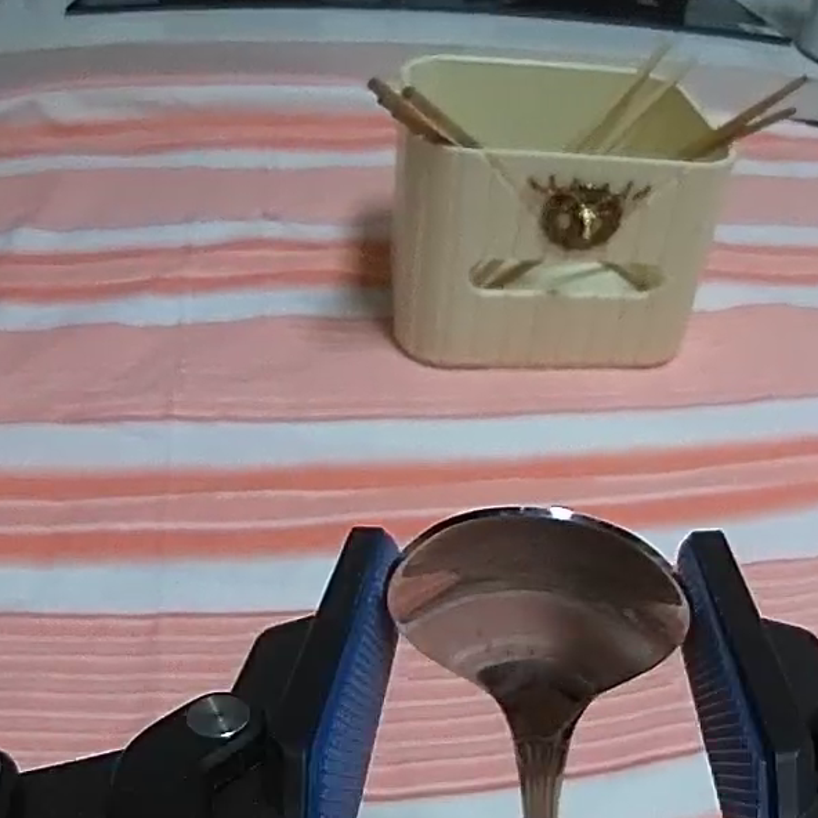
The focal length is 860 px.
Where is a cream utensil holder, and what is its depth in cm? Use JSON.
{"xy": [612, 230], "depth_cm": 40.9}
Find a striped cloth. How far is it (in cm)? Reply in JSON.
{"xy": [75, 423], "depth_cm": 36.7}
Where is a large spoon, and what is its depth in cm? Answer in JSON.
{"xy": [543, 604], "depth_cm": 10.5}
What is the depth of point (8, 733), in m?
0.241
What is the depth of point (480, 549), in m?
0.104
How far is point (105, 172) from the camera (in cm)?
55.9
